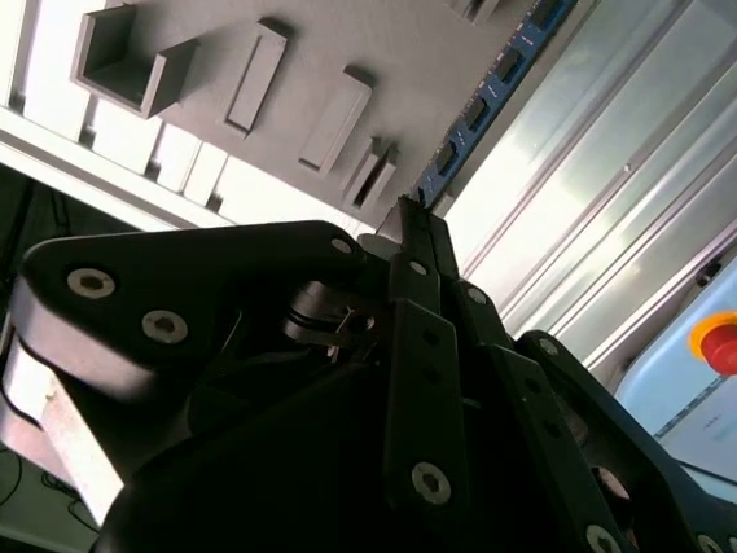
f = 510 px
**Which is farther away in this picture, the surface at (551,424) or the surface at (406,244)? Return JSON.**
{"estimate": "surface at (406,244)"}

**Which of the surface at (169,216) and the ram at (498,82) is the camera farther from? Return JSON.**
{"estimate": "surface at (169,216)"}

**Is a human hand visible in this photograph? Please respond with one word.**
No

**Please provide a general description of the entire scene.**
A black robotic gripper with visible metal screws extends from the bottom of the view, its tips at a narrow blue circuit board bearing dark chips. Beyond it is a grey surface with several raised grey pieces, next to ridged silvery metal panels. A red button with a yellow surround is mounted on a light blue surface at the right.

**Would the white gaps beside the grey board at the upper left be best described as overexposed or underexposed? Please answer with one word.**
Overexposed

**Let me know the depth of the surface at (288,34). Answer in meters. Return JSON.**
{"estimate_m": 0.256}

